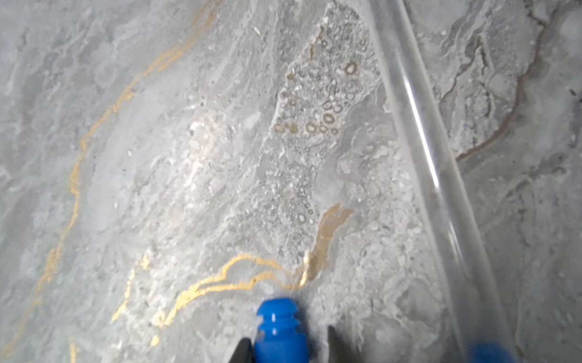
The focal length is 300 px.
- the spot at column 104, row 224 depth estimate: 10.8 cm
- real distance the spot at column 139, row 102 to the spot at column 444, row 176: 11.4 cm
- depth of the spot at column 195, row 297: 10.1 cm
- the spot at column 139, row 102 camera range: 11.6 cm
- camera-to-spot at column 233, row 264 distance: 10.3 cm
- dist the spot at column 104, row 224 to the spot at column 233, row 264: 4.8 cm
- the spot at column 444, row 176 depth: 10.4 cm
